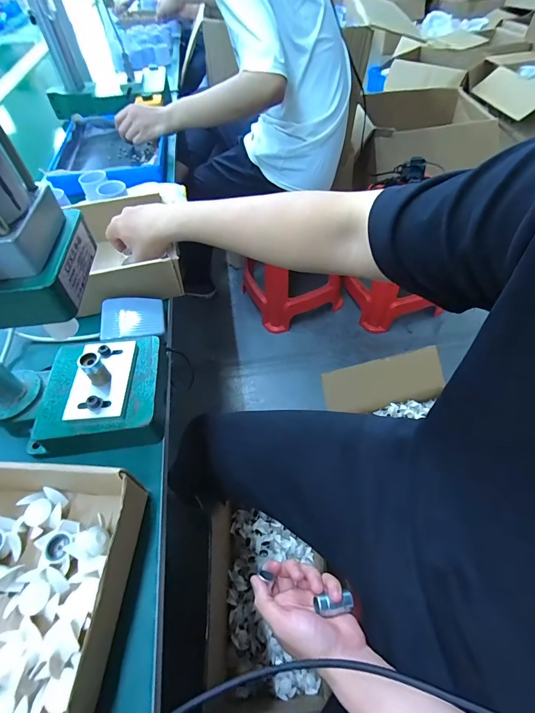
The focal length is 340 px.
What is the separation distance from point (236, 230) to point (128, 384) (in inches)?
8.77

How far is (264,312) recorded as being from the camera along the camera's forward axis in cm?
142.0

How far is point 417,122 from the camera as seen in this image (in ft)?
5.79

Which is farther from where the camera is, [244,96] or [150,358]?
[244,96]

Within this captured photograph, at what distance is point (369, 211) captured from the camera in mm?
345

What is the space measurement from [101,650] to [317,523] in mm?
284

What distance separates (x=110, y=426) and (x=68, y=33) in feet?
3.43

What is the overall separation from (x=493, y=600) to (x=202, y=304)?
1.35m

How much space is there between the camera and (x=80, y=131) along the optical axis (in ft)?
2.76

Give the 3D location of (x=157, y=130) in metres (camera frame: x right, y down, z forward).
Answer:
(-0.253, -0.522, 0.796)

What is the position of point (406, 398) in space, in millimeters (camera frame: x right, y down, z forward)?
(441, 133, 1091)

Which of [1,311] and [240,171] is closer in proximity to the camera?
[1,311]

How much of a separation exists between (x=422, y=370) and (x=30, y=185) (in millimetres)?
1072

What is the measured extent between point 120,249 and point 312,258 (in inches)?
13.10

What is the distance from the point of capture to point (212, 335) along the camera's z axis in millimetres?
1393

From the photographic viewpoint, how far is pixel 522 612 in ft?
0.84

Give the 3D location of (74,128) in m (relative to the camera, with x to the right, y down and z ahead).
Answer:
(-0.463, -0.547, 0.826)

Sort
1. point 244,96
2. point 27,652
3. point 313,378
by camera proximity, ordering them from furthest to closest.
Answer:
point 313,378 > point 244,96 > point 27,652

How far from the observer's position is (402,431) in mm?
496

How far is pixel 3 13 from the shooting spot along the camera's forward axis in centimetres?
169.0

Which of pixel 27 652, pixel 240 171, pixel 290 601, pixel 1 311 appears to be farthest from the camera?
pixel 240 171

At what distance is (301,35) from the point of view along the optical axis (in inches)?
31.84

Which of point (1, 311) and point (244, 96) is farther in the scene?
point (244, 96)
